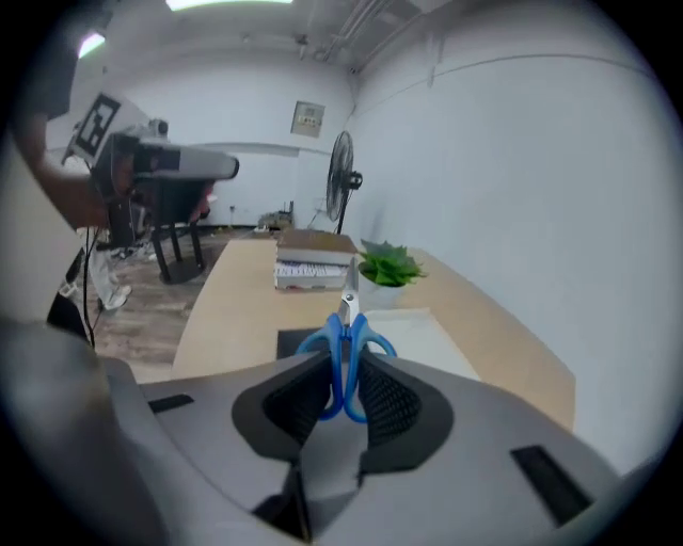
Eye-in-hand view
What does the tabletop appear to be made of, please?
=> It seems to be made of light-coloured wood.
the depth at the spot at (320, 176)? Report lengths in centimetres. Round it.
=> 238 centimetres
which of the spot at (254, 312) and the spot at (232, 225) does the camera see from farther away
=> The spot at (232, 225)
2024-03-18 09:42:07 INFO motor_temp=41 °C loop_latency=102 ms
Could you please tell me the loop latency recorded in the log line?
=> 102 ms
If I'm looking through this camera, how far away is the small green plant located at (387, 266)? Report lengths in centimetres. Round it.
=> 30 centimetres
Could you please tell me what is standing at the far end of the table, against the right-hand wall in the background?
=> A black fan
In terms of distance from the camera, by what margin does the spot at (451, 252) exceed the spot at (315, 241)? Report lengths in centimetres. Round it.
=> 39 centimetres
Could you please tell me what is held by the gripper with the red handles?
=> The scissors' handles are blue, not red.
